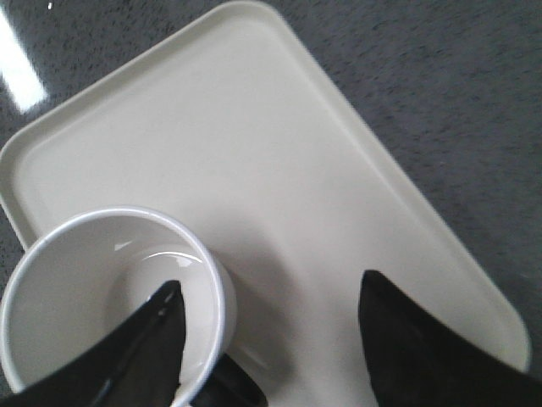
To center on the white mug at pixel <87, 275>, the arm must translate left.
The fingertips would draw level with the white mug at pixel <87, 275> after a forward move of 8.4cm.
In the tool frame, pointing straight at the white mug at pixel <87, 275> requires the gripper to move down.
